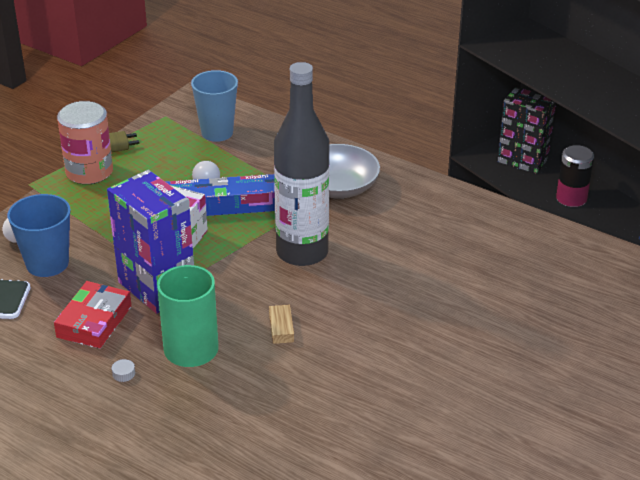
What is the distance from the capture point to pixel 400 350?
1.65 metres

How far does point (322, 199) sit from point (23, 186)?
5.662 feet

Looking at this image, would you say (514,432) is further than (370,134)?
No

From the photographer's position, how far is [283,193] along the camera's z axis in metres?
1.72

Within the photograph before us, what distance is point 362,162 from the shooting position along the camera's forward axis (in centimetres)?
196.5

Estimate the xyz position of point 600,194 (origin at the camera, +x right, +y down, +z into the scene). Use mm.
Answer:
(615, -100, 2753)

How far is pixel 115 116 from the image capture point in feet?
11.63

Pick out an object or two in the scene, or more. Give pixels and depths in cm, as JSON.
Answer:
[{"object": "bottle", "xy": [301, 176], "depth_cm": 169.5}, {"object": "mug", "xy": [188, 317], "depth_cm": 157.4}]

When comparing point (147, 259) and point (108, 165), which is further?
point (108, 165)

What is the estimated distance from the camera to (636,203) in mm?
2727

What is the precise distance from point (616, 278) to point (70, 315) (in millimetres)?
757

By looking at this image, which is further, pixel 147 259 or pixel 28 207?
pixel 28 207

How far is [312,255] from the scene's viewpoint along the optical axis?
178.3cm

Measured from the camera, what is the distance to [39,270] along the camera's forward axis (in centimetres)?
175.9

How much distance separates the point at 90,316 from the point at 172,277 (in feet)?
0.44

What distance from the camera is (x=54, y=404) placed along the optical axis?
157.2 cm

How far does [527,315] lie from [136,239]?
1.761ft

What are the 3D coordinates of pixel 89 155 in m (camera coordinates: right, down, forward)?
(-0.350, -0.128, 1.910)
